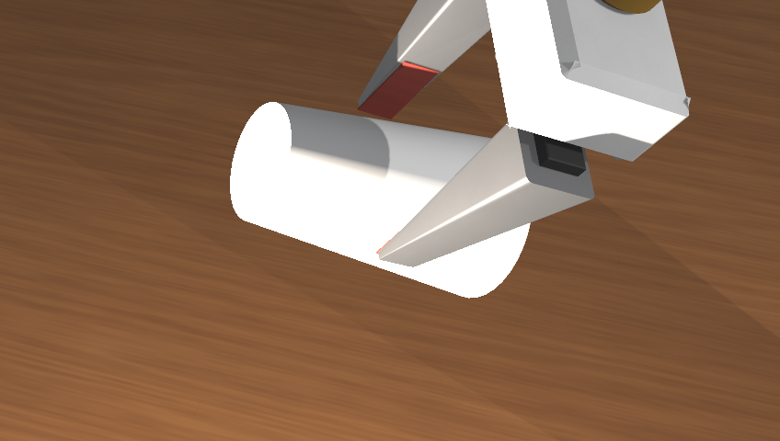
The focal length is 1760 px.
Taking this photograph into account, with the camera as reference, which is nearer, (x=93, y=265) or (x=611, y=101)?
(x=611, y=101)

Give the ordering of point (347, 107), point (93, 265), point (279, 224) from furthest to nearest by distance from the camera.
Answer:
point (347, 107), point (93, 265), point (279, 224)

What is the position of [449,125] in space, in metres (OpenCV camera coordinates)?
(0.047, -0.076, 1.399)

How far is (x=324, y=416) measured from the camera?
1161 millimetres

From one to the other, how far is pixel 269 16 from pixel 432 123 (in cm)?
20.9

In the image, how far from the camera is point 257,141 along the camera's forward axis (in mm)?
730

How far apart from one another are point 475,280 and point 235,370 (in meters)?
0.47

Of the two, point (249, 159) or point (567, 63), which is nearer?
point (567, 63)

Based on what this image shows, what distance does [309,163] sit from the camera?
70.7 centimetres

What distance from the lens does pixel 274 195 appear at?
0.71 meters

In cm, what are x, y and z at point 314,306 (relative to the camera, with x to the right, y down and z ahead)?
(-5.4, 6.1, 124.2)

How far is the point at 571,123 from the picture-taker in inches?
24.80

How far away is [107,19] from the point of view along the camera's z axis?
152.5cm

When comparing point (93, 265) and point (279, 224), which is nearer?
point (279, 224)

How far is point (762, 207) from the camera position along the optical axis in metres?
1.31

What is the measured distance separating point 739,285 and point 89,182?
49.6cm

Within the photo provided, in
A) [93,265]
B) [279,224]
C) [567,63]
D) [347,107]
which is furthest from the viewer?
[347,107]

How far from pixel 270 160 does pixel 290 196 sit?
1.9 centimetres

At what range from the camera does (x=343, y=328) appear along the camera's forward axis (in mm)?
1224

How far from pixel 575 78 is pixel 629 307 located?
0.64 meters

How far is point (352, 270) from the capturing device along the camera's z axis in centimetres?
127.0

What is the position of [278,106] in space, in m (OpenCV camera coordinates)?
(-0.046, -0.047, 0.721)

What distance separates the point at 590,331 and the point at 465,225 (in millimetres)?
552
